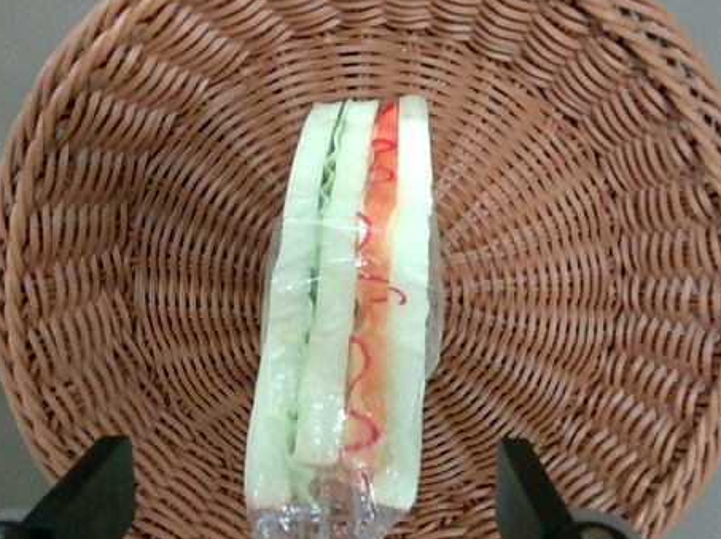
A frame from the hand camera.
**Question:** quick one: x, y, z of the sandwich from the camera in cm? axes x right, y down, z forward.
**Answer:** (-0.6, 2.1, 18.4)

